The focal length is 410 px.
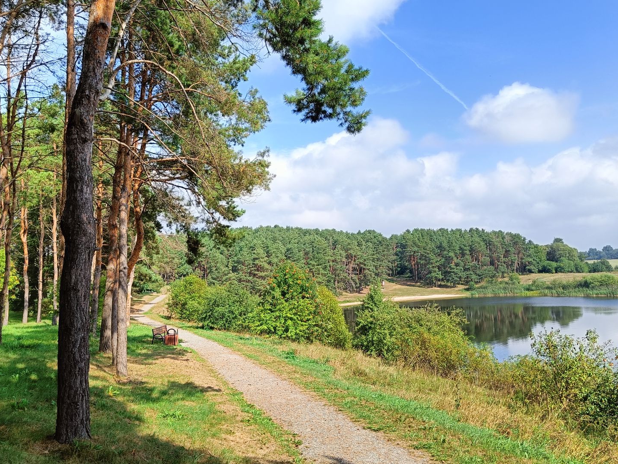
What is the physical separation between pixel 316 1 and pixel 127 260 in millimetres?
8120

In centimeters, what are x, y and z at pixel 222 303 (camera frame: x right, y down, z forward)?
(-565, 463, 2660)

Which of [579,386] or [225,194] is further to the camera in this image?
[579,386]

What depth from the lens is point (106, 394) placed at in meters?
7.42

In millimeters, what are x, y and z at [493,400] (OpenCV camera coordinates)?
(4740, 4341, 10994)

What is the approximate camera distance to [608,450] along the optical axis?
7.84 m

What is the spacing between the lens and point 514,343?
3010 cm

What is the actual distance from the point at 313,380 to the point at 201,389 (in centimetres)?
278

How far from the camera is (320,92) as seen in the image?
741 cm

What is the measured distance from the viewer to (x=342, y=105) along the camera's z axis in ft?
24.2

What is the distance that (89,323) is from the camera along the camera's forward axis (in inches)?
195

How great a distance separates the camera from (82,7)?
717cm

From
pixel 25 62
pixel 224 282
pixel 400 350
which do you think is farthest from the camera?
pixel 224 282

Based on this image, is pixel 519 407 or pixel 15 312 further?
pixel 15 312

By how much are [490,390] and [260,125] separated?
426 inches

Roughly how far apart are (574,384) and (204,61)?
1228 centimetres

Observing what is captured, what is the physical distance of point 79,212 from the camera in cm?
500

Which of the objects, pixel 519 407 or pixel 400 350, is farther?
pixel 400 350

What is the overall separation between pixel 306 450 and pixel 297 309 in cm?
1553

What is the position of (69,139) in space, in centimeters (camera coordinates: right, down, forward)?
(-306, -117, 509)

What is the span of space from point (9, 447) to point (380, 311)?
70.0 ft

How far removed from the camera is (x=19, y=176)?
1056 cm

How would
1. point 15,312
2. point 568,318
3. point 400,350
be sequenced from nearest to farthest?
point 400,350 → point 15,312 → point 568,318
